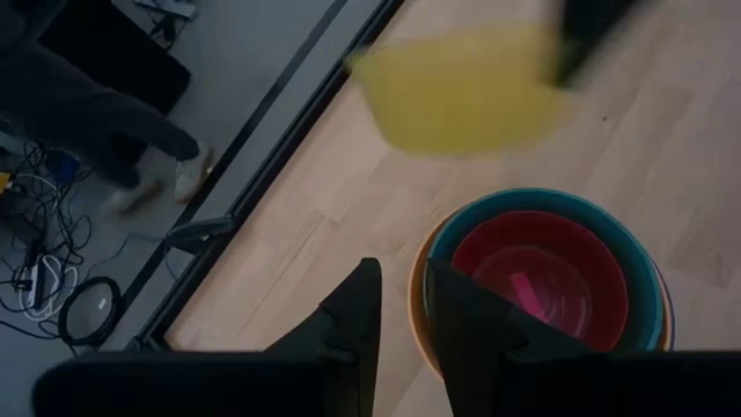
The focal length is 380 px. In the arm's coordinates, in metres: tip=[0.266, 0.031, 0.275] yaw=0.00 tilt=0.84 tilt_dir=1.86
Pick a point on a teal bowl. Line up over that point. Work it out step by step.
Teal bowl: at (554, 202)
Going straight down, the gripper lands at: (477, 356)
Gap right in the picture ≈ 0.075 m
Gap up in the picture ≈ 0.101 m
Picture right, in the arm's axes = (cos(yaw), sin(yaw)) = (cos(0.00), sin(0.00)) = (1.000, 0.000)
Picture up, in the arm's axes = (-sin(yaw), cos(yaw)) = (0.000, 1.000)
Move = gap right × picture right + gap up × picture up = 0.075 × (1.000, 0.000) + 0.101 × (0.000, 1.000) = (0.075, 0.101) m
New position = tip + move = (0.266, 0.031) + (0.075, 0.101) = (0.341, 0.132) m
Length of the move = √(0.075² + 0.101²) = 0.126 m
Lined up already (within 0.02 m)? 0.126 ≥ 0.02, so no
